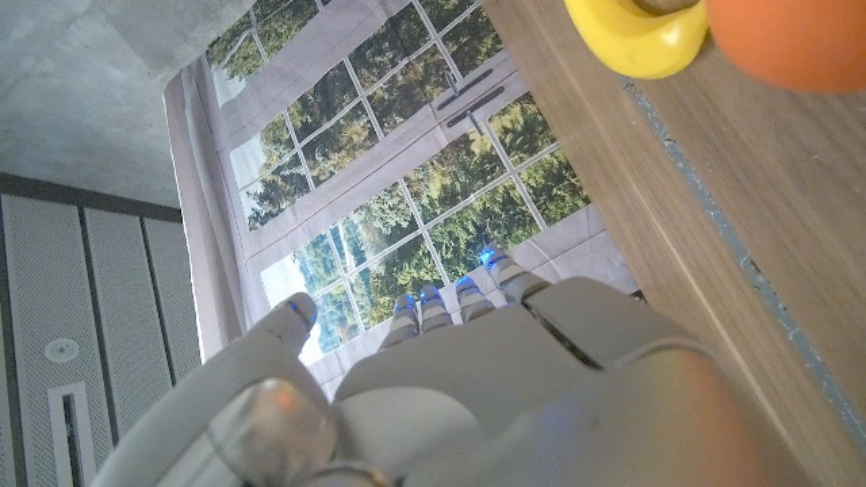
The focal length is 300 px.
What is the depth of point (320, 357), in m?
0.633
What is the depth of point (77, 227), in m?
1.171
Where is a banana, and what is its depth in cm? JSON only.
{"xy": [636, 33], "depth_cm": 20.3}
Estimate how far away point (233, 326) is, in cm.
70.3
